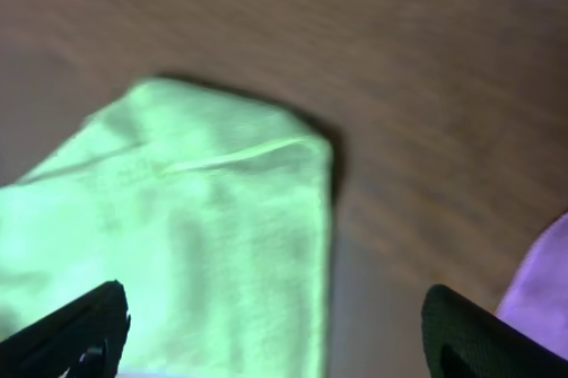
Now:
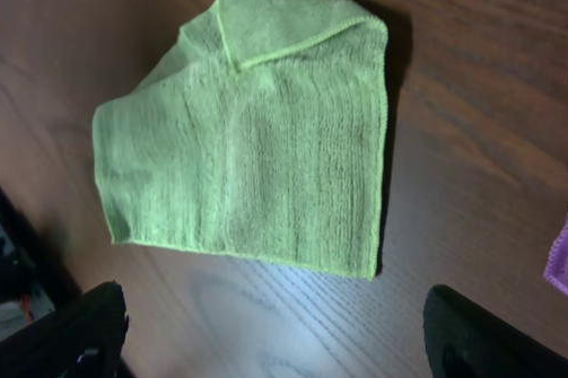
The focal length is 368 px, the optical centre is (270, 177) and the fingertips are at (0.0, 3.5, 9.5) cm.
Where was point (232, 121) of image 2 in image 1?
[157, 224]
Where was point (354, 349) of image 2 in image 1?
out of view
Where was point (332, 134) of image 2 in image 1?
[270, 245]
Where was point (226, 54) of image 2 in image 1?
[150, 154]
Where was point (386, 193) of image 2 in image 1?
[331, 305]
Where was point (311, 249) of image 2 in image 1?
[249, 364]
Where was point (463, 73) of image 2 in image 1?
[397, 195]
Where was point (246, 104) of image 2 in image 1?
[174, 208]
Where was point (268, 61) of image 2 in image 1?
[199, 168]
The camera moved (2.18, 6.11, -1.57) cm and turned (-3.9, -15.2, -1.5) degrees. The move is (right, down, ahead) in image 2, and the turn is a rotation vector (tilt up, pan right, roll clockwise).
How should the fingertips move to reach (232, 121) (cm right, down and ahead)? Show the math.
In image 1: (157, 224)
Lens distortion: small
With the camera's turn undone = (157, 224) rotated by (3.9, 15.2, 1.5) degrees = (258, 196)
Disparity in y = 196 − 121 = 75 px
Pixels from centre = 196 − 177 = 19 px
Depth = (focal length × move down − pixels from centre × move ahead) ÷ disparity = (368 × 6.11 − 19 × (-1.57)) ÷ 75 = (2248.48 − (-29.83)) ÷ 75 = 2278.31 ÷ 75 = 30.4 cm
Right of the camera = (x − centre x) × depth ÷ focal length = (232 − 270) × 30.4 ÷ 368 = -3.1 cm
Down from the camera = (y − centre y) × depth ÷ focal length = (121 − 177) × 30.4 ÷ 368 = -4.6 cm
Offset = (right, down, depth) − fingertips = (-3.1, -4.6, 30.4) − (0.0, 3.5, 9.5) = (-3.1, -8.1, 20.9) cm
Between the fingers? no
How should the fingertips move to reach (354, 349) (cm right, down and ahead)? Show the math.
In image 1: out of view, so can't triangulate
Depth ≈ 26.7 cm
Right of the camera = (x − centre x) × depth ÷ focal length = (354 − 270) × 26.7 ÷ 368 = 6.1 cm
Down from the camera = (y − centre y) × depth ÷ focal length = (349 − 177) × 26.7 ÷ 368 = 12.5 cm
Offset = (right, down, depth) − fingertips = (6.1, 12.5, 26.7) − (0.0, 3.5, 9.5) = (6.1, 9.0, 17.2) cm
Between the fingers? no
